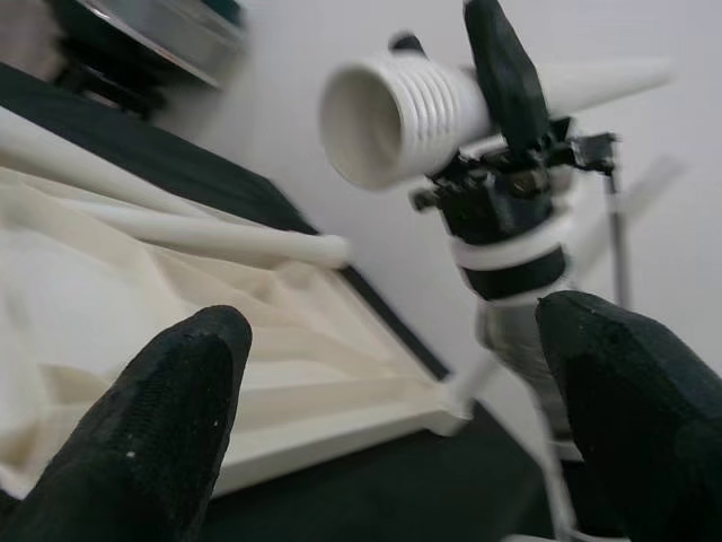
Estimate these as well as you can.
Guess how far pixel (459, 113) is from the lens. Give it in inches.
=> About 7.6 inches.
Guess how far pixel (185, 500) is from the lens. Give it in inches.
=> About 2.7 inches.
Guess how far pixel (142, 364) is from the lens. Give it in inches.
=> About 2.9 inches.
Guess how far pixel (363, 434) is from the lens. Give it in inches.
=> About 17.9 inches.
Guess how far pixel (626, 405) is from the lens. Give it in inches.
=> About 2.7 inches.
Guess how far pixel (535, 239) is from the lens. Give it in inches.
=> About 9.2 inches.
How far into the scene is pixel (97, 418), counting from the camera (inches)?
=> Maybe 2.5 inches.
